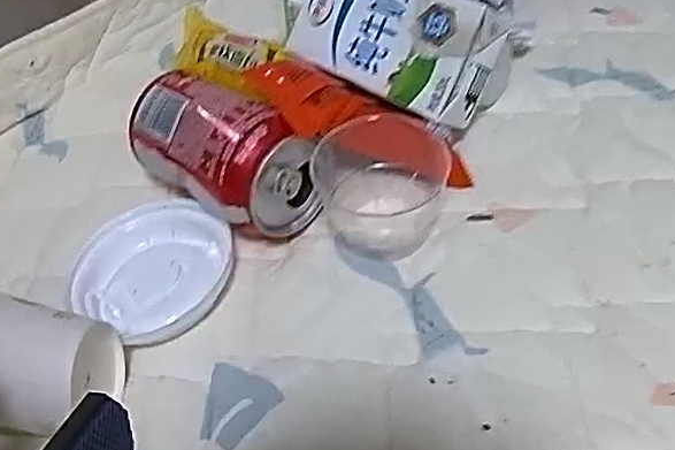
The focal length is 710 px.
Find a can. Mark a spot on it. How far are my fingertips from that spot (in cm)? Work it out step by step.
Where the fingertips would meet: pixel (417, 396), depth ≈ 12.9 cm
Can: pixel (225, 147), depth ≈ 33.1 cm
Forward = object depth - fingertip depth = 33.1 - 12.9 = 20.2 cm
Right of the fingertips ≈ -9.0 cm
Down from the fingertips ≈ -6.2 cm
Straight-line distance = sqrt(forward^2 + right^2 + down^2) = sqrt(20.2^2 + (-9.0)^2 + (-6.2)^2) = 23.0 cm
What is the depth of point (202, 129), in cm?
34.4
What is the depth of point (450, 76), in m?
0.350
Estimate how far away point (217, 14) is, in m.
0.567
